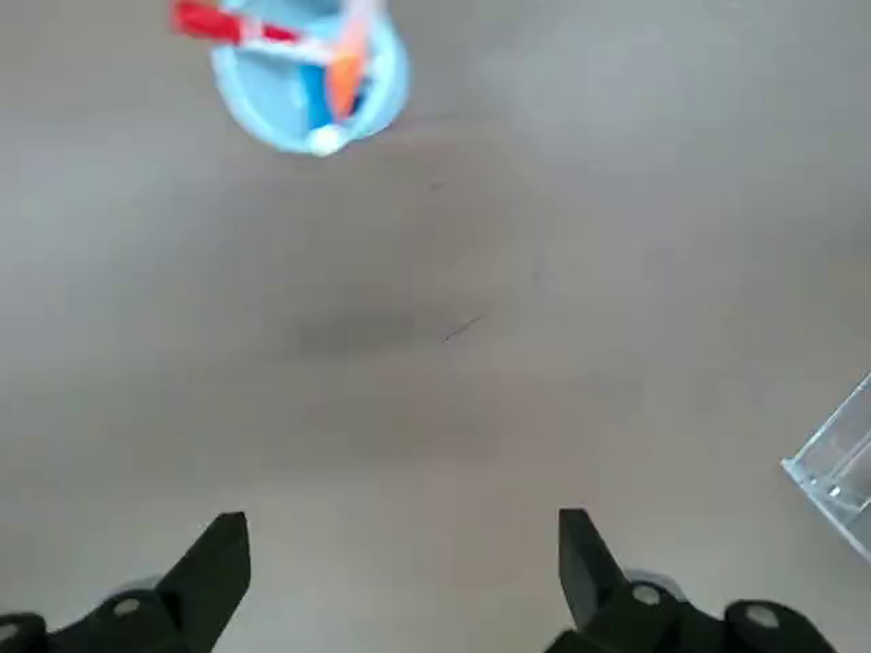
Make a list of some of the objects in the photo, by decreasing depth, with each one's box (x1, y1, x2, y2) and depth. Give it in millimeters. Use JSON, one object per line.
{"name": "light blue cup", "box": [211, 0, 410, 154], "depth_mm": 300}
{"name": "blue marker", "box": [298, 64, 350, 156], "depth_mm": 287}
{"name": "orange marker", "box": [327, 0, 380, 121], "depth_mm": 282}
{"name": "red and white marker", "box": [173, 0, 333, 65], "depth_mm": 239}

